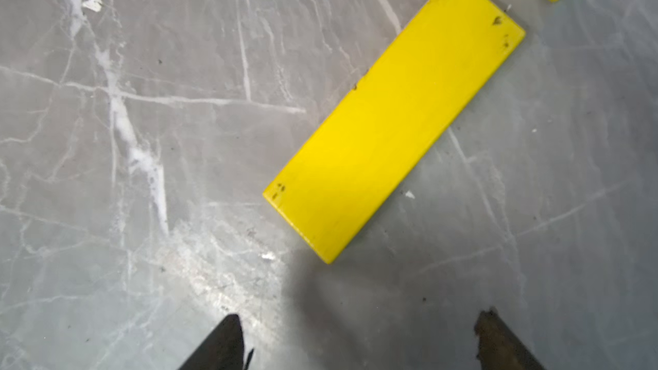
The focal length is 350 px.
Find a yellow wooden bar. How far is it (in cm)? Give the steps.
Position in the image: (456, 41)
Opposite edges: (295, 229), (490, 2)
Apparent span = √((490 - 295)² + (229 - 2)²) = 299 px
Real span ≈ 9.2 cm
Depth = focal length × real span / apparent span = 350 × 9.2 / 299 = 10.8 cm
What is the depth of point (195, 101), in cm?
12.9
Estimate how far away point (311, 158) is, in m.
0.111
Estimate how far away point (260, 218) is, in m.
0.124
